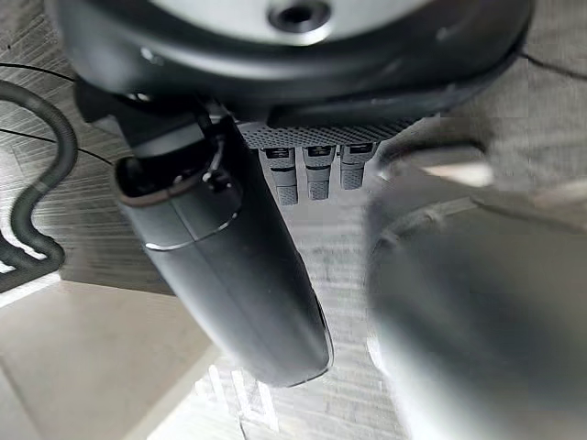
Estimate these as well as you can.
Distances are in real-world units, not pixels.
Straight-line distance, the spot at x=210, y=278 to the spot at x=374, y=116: 5.3 centimetres.
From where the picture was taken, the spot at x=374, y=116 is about 6.1 centimetres away.
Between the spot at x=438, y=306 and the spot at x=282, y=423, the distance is 129.0 centimetres.
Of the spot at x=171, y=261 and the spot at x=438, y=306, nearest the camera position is the spot at x=171, y=261.
